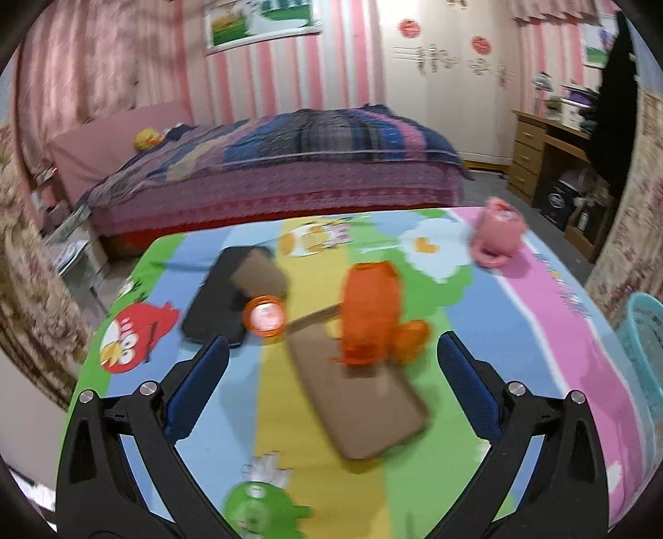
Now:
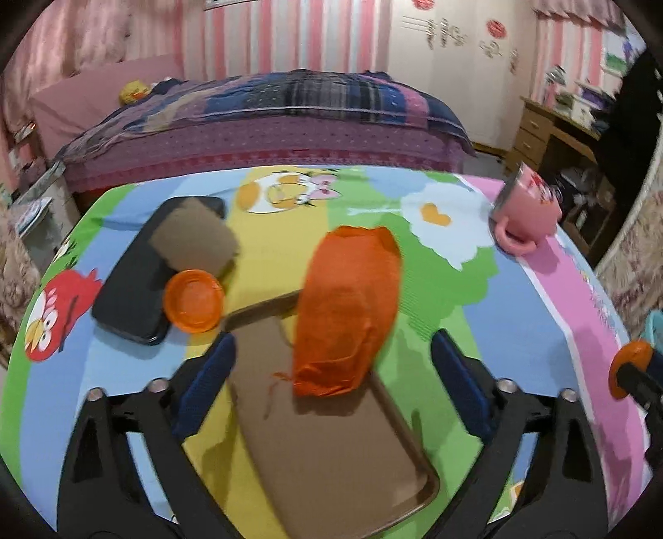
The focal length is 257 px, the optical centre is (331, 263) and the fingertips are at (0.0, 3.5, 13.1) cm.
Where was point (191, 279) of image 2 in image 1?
[262, 302]
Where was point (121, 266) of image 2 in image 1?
[201, 297]
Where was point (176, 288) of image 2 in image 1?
[252, 309]
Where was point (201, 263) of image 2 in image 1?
[266, 292]
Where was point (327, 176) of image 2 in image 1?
[343, 224]
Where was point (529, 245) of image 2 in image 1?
[501, 258]
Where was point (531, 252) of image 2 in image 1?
[504, 264]
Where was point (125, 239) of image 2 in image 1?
[196, 278]
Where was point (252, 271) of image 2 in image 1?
[300, 296]
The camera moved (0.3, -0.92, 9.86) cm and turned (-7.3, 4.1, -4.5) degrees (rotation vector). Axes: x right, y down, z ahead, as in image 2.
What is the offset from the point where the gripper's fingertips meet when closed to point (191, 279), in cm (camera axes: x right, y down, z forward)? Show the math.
Same point in image 1: (262, 302)
Lens distortion: too large to triangulate
Depth ≈ 14.5 cm
Right of the camera ≈ -8.8 cm
Down from the camera ≈ 1.0 cm
From the fingertips = (right, down, depth) - fingertips = (-8.8, 1.0, 14.5) - (0.0, 3.5, 13.1) = (-8.8, -2.5, 1.4) cm
Is that point where the fingertips would close? no
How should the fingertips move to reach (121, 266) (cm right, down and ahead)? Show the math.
Same point in image 1: (201, 297)
Lens distortion: too large to triangulate
Depth ≈ 16.1 cm
Right of the camera ≈ -17.5 cm
Down from the camera ≈ 0.2 cm
From the fingertips = (right, down, depth) - fingertips = (-17.5, 0.2, 16.1) - (0.0, 3.5, 13.1) = (-17.5, -3.3, 3.0) cm
Is that point where the fingertips would close? no
